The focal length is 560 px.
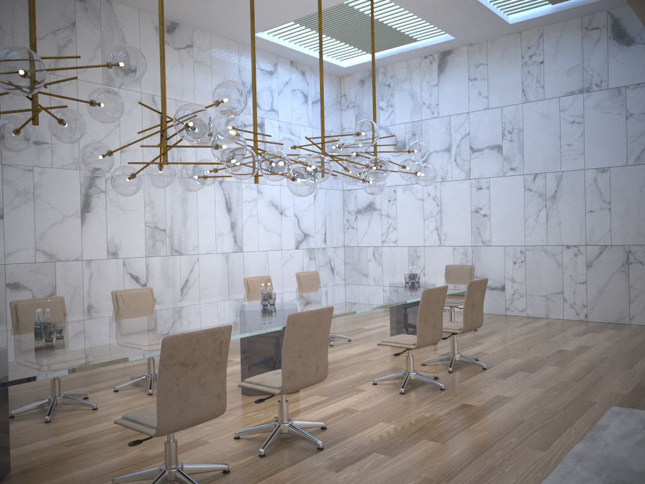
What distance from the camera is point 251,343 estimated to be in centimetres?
533

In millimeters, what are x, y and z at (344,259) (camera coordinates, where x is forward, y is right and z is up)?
(12376, 481, -384)

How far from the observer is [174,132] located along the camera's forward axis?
8.95 metres

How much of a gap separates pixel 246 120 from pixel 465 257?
15.8 ft

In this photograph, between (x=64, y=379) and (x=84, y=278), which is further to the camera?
(x=84, y=278)

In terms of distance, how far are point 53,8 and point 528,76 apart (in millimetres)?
7531

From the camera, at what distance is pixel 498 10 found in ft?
29.6

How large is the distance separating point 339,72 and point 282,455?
9613 mm

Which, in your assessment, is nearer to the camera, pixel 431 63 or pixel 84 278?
pixel 84 278

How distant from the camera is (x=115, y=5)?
8.18 meters

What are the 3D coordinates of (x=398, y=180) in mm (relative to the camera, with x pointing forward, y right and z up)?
(11451, 1556, 1259)

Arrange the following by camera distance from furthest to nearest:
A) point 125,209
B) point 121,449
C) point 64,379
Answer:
1. point 125,209
2. point 64,379
3. point 121,449

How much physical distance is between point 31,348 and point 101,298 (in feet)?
14.8

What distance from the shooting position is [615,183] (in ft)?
29.2

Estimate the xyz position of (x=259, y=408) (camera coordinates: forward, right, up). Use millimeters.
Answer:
(4946, -555, -1475)

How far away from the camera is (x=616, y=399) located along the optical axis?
16.3 feet

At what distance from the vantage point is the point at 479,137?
10328 mm

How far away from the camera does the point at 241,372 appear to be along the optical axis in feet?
17.7

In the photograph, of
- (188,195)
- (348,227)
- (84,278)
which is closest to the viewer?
(84,278)

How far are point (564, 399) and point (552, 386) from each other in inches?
18.0

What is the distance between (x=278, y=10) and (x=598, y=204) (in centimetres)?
597

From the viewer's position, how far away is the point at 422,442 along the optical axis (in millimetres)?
4052

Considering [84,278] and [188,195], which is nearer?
[84,278]
